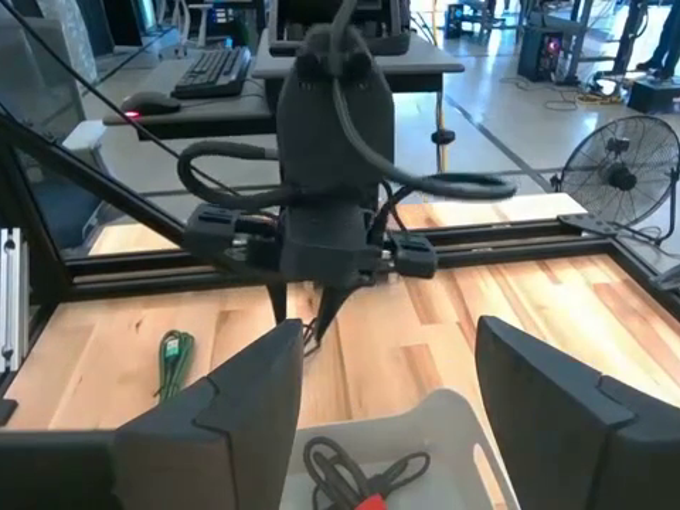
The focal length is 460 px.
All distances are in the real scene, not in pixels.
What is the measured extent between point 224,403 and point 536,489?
2.21 inches

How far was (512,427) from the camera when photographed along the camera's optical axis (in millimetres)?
86

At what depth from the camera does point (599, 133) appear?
6.581ft

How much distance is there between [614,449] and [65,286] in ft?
2.030

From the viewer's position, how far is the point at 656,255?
2131mm

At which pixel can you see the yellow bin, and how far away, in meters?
(434, 438), 0.360 meters

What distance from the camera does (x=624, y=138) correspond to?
6.612 ft

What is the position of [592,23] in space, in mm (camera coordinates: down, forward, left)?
(-2437, 4735, -2664)

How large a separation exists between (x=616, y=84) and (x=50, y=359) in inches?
197.19

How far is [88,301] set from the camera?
565 mm

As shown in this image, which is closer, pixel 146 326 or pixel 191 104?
pixel 146 326

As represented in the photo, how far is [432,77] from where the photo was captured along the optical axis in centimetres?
100.8

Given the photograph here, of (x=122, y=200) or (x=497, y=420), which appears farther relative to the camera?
(x=122, y=200)

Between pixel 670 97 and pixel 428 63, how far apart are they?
3841 mm

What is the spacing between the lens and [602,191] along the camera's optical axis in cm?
209.3

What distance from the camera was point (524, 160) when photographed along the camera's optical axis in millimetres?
3085

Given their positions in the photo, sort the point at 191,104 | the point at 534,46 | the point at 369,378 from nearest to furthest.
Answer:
1. the point at 369,378
2. the point at 191,104
3. the point at 534,46

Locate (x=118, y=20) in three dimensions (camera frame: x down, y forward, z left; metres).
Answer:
(-2.545, 5.015, 2.401)
